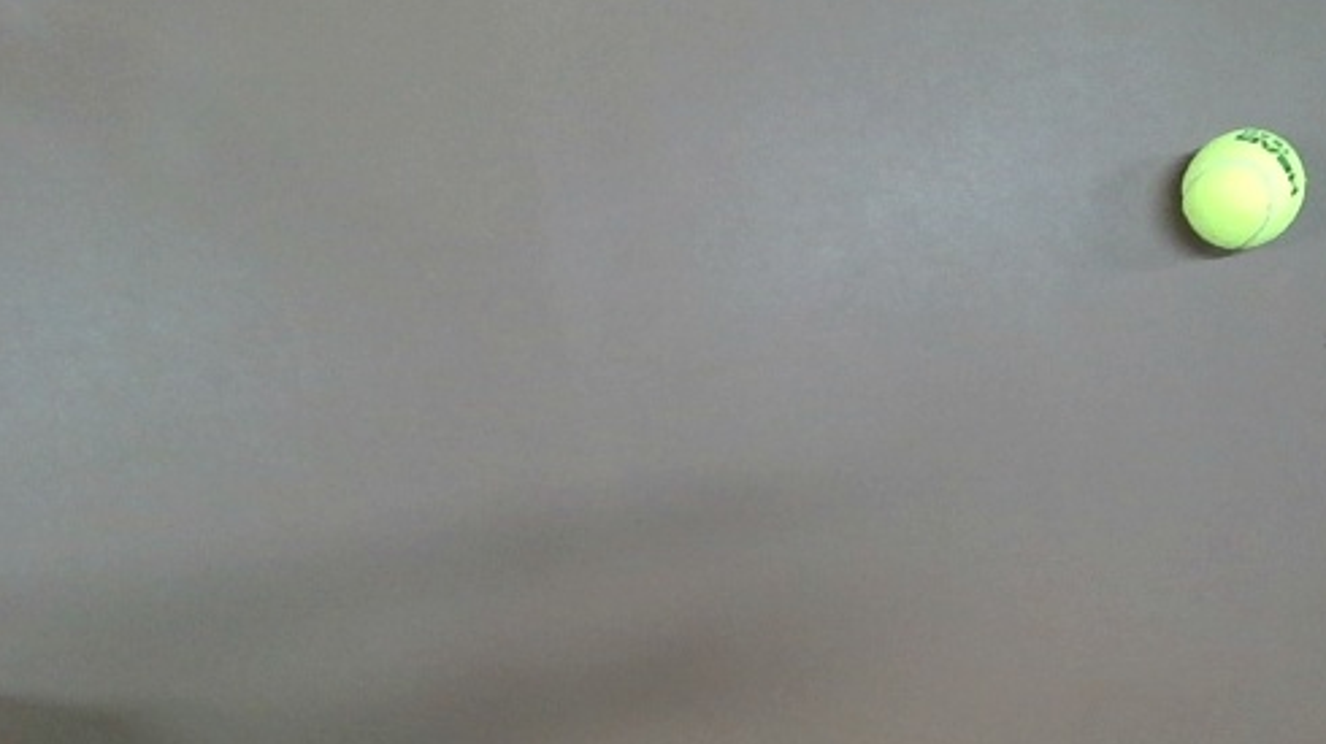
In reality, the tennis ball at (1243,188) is 6.6 cm wide.
